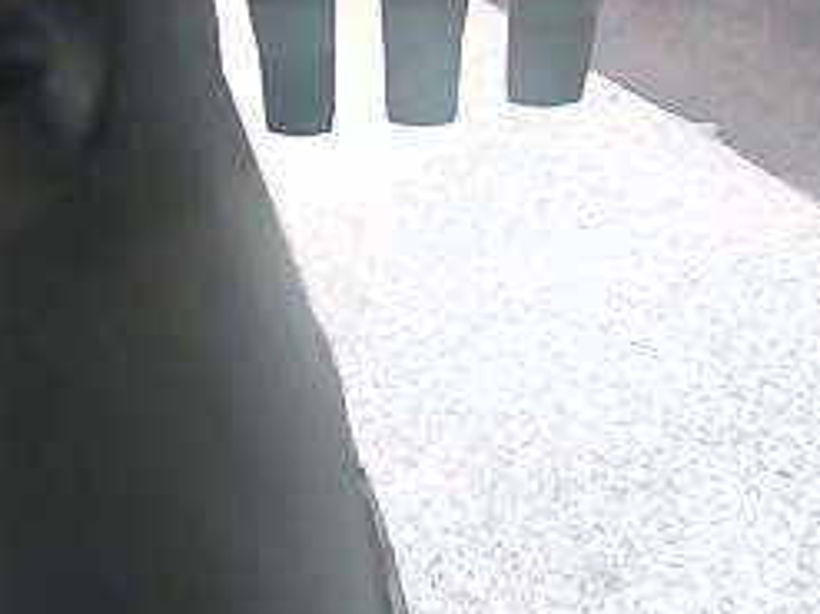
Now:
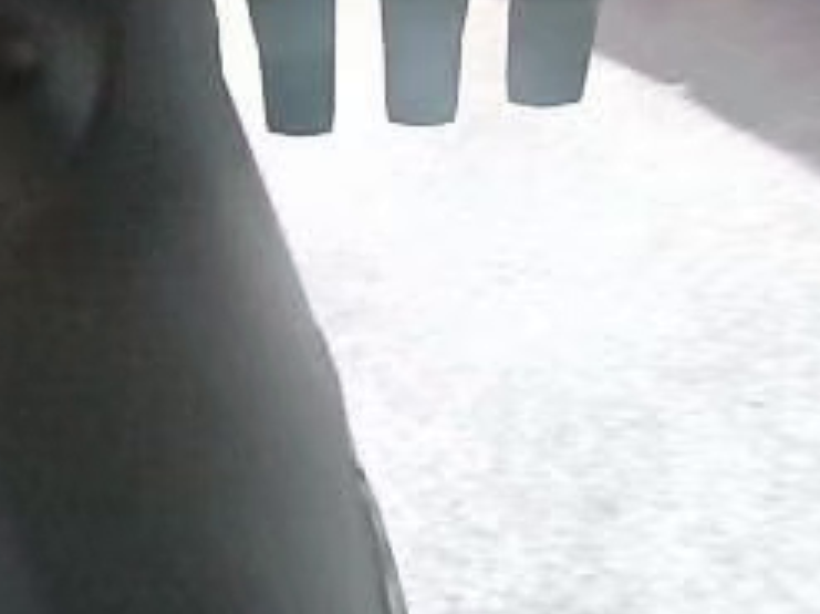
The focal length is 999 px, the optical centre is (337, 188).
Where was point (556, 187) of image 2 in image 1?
[569, 222]
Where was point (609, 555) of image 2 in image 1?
out of view
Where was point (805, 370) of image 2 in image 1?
out of view
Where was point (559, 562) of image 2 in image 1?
out of view
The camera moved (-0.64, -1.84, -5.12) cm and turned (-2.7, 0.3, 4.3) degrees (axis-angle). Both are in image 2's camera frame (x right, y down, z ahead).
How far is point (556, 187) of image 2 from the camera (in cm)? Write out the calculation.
Match in image 1: (569, 222)
Lens distortion: small
Without the rotation = (569, 222) rotated by (2.7, -0.3, -4.3) degrees = (564, 158)
Parallax in y = 158 - 187 = -29 px
Pixels from centre = 158 - 188 = -30 px
Depth = (focal length × move down - pixels from centre × move ahead) / parallax = (999 × (-1.84) - (-30) × (-5.12)) / (-29) = (-1838.16 - 153.6) / (-29) = -1991.76 / (-29) = 68.7 cm
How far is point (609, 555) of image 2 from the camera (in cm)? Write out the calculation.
Match in image 1: out of view, so can't triangulate
Depth ≈ 49.9 cm
